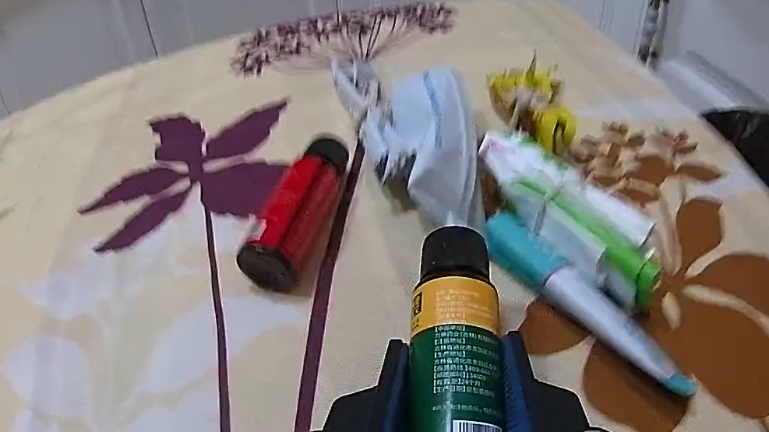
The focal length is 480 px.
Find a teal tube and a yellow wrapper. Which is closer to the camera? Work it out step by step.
Teal tube: pixel (580, 305), depth ≈ 14.6 cm
Yellow wrapper: pixel (534, 103), depth ≈ 21.1 cm
Comparison: 14.6 < 21.1
Closer to the camera: teal tube
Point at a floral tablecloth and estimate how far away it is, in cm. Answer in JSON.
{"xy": [58, 336], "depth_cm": 14.4}
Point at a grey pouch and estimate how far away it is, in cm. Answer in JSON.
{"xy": [432, 149], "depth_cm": 16.8}
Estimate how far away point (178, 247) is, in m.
0.179
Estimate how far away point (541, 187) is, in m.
0.164
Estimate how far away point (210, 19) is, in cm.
88.0
